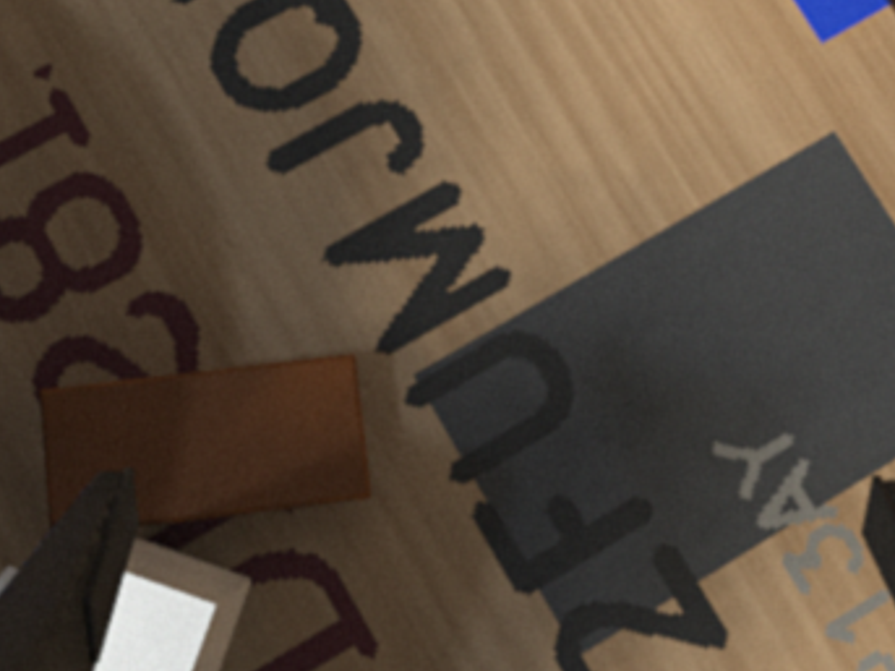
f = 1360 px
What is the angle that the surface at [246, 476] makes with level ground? 0 deg
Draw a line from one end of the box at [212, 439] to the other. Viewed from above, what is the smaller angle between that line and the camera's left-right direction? 7 deg
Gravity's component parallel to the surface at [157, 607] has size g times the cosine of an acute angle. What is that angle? 90 deg
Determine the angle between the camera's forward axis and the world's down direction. 9 deg
